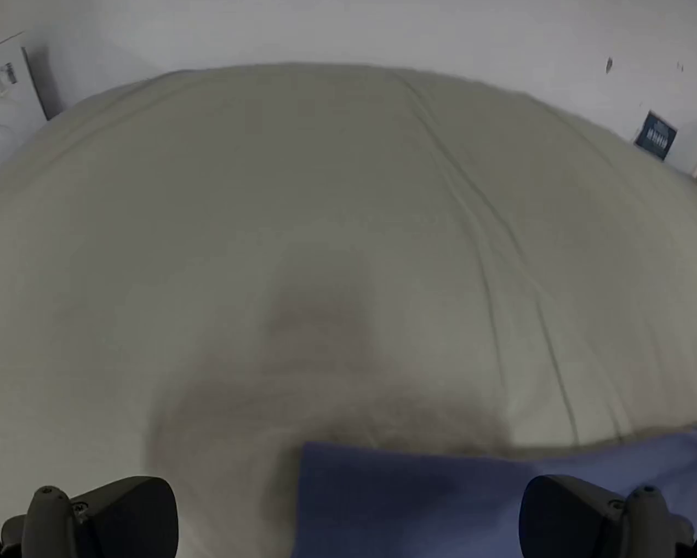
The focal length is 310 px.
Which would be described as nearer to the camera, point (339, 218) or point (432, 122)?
point (339, 218)

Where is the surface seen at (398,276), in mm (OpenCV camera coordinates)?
(28, -2, 173)

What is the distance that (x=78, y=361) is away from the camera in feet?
0.416

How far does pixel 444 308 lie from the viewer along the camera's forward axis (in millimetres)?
161

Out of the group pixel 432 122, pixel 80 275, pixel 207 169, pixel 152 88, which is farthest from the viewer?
pixel 152 88

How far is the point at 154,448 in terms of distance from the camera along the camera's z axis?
0.347 ft

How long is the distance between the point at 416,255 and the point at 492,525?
0.487 ft

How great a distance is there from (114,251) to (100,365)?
0.088 metres

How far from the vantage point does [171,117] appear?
336mm

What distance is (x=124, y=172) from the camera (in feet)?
0.810

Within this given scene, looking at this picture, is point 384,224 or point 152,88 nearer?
point 384,224

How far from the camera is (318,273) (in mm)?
171

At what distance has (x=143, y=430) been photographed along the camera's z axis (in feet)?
0.362

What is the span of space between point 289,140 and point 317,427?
0.824 ft

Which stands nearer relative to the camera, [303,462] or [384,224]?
[303,462]

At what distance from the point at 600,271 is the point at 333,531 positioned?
254mm

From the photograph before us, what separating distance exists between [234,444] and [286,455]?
0.023 m

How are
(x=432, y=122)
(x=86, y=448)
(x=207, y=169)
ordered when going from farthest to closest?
1. (x=432, y=122)
2. (x=207, y=169)
3. (x=86, y=448)

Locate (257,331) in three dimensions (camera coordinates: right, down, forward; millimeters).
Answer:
(-45, 25, 146)

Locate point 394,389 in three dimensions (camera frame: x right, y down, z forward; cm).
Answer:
(2.1, 4.9, 13.1)

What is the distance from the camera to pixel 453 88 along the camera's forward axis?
1.545 feet

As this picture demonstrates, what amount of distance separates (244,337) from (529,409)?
0.145m

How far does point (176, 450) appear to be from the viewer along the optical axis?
107 mm
